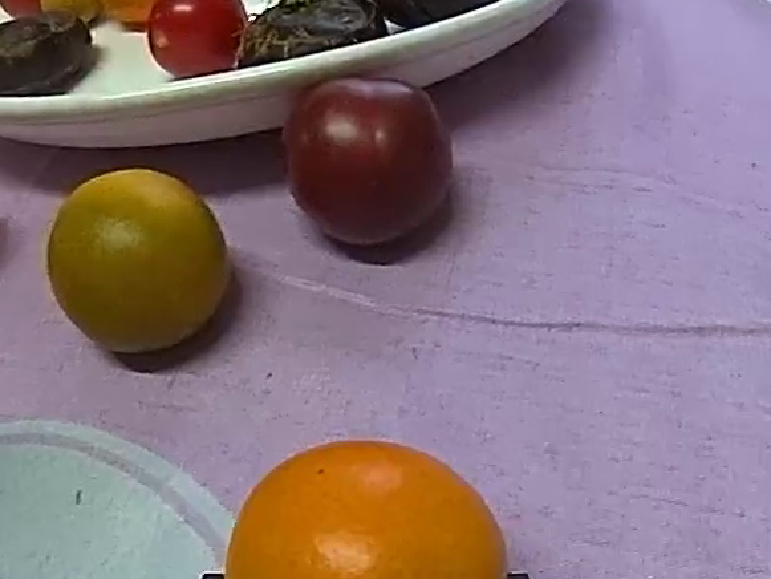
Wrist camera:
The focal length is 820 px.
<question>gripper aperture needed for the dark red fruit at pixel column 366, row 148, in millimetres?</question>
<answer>36 mm</answer>
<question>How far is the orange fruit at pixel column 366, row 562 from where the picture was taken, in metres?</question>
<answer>0.099 m</answer>
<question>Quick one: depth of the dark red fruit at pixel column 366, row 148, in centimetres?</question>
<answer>16.7 cm</answer>
